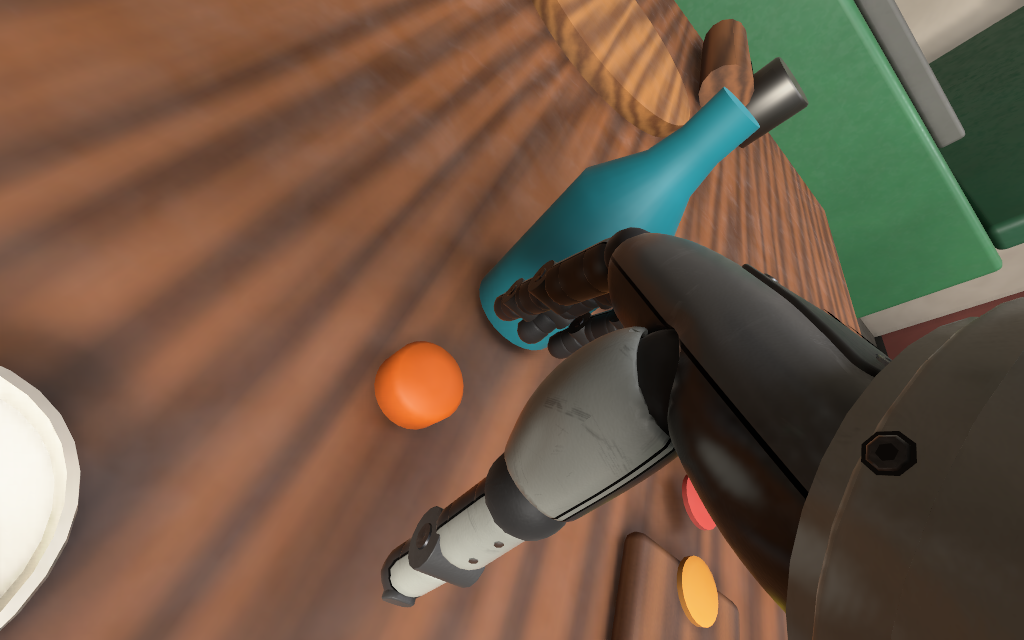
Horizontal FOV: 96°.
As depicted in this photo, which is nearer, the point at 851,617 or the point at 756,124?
the point at 851,617

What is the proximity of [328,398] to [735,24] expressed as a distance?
128.5cm

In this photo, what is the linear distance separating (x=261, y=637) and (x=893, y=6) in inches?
101.16

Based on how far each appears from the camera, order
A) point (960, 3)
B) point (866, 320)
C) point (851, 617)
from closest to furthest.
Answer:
point (851, 617) → point (960, 3) → point (866, 320)

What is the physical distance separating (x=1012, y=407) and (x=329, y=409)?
0.752 feet

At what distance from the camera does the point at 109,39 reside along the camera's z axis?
0.22 m

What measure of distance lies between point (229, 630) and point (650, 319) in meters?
0.19

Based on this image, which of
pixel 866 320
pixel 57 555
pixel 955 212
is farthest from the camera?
pixel 866 320

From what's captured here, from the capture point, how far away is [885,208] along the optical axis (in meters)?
2.15

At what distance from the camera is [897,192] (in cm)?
209.1

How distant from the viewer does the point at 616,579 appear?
0.976ft

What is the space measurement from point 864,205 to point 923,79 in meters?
0.53

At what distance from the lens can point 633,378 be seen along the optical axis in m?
0.07

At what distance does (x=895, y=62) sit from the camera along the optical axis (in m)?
1.86

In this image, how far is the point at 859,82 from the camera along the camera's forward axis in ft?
6.11

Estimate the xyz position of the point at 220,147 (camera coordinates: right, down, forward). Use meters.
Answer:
(-0.151, -0.089, 0.239)

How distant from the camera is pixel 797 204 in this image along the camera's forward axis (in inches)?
47.35

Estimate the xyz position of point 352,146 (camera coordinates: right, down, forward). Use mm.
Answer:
(-102, -111, 297)

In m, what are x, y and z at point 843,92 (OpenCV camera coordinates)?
(1.362, -0.935, 1.901)

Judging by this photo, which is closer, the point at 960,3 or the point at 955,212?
the point at 955,212

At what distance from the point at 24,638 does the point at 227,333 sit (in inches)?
4.48

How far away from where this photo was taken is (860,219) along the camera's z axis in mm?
2219

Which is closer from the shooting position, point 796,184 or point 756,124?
point 756,124
